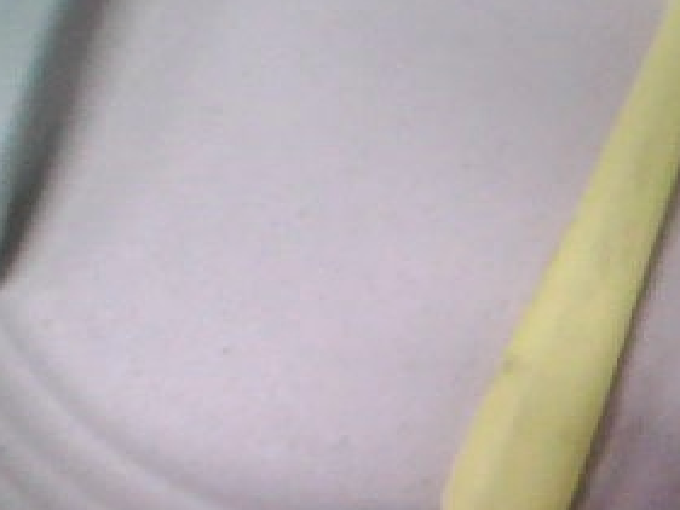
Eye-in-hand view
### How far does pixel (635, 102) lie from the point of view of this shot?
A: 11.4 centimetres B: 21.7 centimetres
B

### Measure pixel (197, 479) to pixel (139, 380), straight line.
2.2 centimetres

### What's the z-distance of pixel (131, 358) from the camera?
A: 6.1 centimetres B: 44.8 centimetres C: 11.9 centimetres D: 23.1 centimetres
D

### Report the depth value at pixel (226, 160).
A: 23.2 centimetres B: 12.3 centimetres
A

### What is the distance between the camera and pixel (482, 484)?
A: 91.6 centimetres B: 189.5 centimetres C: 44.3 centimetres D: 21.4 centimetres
D

